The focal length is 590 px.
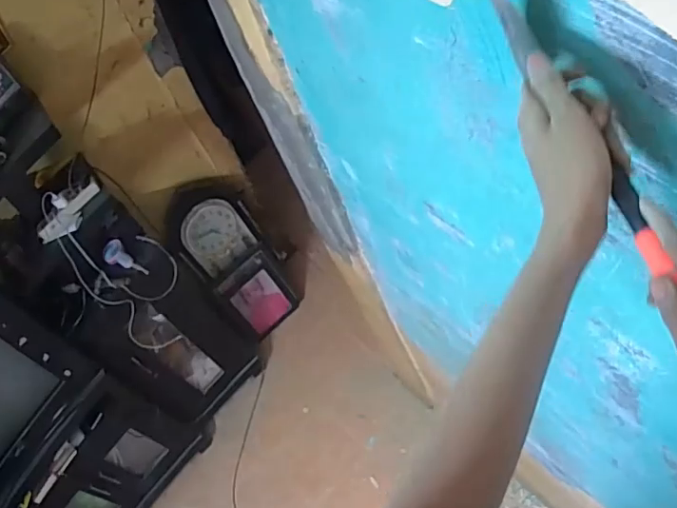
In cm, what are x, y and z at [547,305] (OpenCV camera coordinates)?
(13.5, 3.2, 36.3)

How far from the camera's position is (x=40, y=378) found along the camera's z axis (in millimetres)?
1750

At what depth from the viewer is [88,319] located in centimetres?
187.8

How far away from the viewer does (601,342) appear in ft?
2.35

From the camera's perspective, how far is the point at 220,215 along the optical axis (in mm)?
2431

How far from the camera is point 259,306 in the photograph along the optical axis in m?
2.59

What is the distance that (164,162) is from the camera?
2.10 meters

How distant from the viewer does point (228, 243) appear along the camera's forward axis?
249.1cm

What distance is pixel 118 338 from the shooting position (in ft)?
6.32

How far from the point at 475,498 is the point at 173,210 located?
203.1 centimetres

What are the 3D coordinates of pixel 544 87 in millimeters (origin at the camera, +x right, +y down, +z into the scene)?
(133, -120, 378)

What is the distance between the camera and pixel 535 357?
371 mm

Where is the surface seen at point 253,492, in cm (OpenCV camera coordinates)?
(-39.7, 96.4, 230.8)
